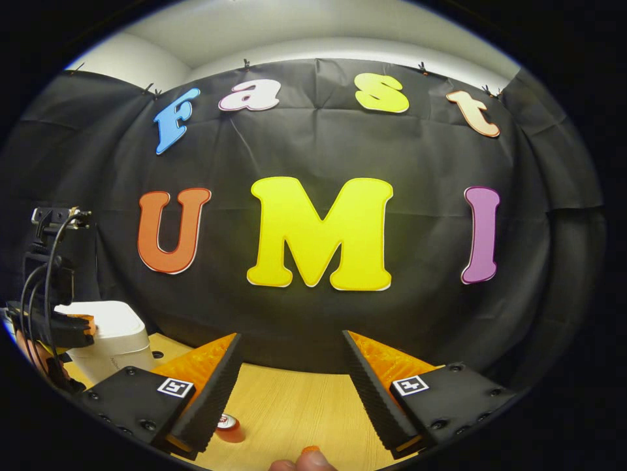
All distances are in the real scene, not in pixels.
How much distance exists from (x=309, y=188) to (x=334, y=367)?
0.603 metres

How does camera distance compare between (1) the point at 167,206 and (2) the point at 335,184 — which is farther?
(1) the point at 167,206

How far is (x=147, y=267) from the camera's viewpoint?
56.0 cm

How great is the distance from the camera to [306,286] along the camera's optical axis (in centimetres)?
50.1

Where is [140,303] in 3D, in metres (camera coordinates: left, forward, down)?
(0.670, 0.562, 0.302)

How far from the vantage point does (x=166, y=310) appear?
545 mm

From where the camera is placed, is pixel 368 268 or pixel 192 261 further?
pixel 192 261

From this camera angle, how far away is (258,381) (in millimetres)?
470

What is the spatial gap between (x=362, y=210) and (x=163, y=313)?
0.755 metres

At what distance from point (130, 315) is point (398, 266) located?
0.644 meters

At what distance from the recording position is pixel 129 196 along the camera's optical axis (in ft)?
1.983

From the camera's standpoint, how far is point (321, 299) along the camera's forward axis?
1.627 feet

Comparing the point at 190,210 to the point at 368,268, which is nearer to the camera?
the point at 368,268

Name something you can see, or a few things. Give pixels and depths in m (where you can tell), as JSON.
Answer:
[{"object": "pop can", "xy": [228, 428]}, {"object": "desktop", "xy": [292, 399], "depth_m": 0.399}, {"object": "garbage bin", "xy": [113, 337]}]

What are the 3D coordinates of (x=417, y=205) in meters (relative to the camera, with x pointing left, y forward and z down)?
(-0.276, 0.497, -0.090)

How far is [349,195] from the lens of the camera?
51.4 cm

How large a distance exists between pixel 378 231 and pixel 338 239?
102 mm

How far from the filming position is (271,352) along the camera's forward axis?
529 mm
